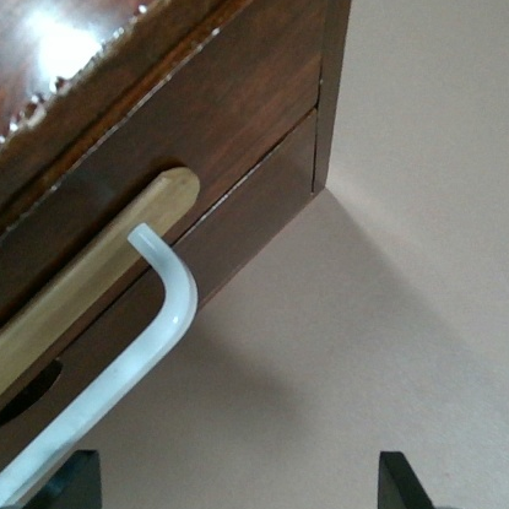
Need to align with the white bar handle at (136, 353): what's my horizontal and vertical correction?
left 2.6 centimetres; up 4.9 centimetres
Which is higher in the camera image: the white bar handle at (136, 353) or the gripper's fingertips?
the white bar handle at (136, 353)
